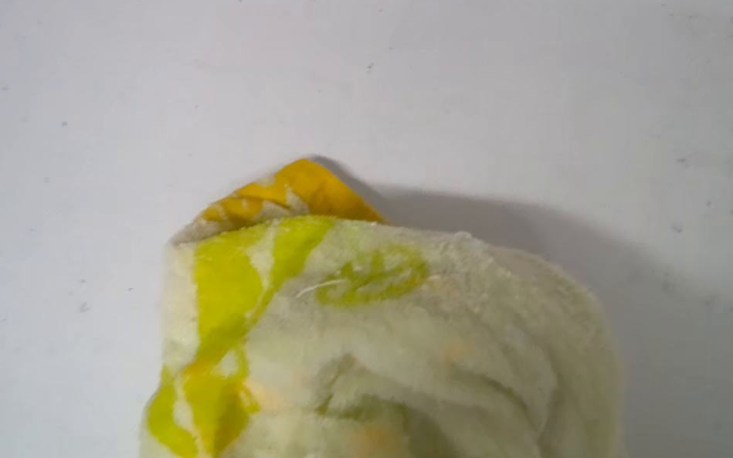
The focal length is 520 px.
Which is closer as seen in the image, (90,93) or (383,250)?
(383,250)

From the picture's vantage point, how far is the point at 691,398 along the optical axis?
185mm

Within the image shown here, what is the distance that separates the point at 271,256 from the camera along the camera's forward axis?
0.573ft

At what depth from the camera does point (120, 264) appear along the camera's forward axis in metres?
0.232

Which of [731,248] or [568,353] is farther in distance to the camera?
[731,248]

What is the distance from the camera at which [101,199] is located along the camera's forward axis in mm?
248

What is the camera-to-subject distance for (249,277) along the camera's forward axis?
0.176 metres

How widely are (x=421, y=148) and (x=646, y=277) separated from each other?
0.337 feet

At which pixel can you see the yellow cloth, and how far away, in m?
(400, 364), 0.133 m

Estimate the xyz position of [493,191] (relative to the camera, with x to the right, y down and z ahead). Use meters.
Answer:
(0.053, -0.014, 0.227)

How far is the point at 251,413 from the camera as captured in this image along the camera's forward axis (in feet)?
0.517

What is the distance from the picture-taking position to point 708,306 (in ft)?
0.648

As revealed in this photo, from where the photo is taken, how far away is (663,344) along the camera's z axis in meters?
0.193

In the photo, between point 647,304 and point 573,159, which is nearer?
point 647,304

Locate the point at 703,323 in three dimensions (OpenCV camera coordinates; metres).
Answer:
(0.122, 0.033, 0.195)

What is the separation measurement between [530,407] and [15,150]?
277 mm

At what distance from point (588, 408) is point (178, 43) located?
0.257 m

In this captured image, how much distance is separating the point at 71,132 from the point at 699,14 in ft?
1.009
